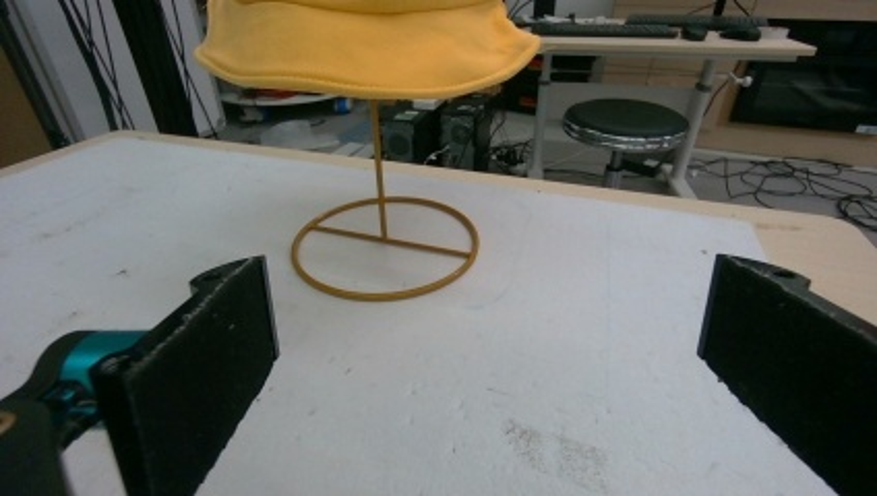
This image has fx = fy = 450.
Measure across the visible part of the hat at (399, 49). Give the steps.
Actual span: about 19.7 cm
Edge pixels: (197, 49), (536, 49)
Span in pixels = 536 - 197 = 339 px
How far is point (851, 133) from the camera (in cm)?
205.7
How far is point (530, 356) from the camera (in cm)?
27.8
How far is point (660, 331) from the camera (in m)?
0.294
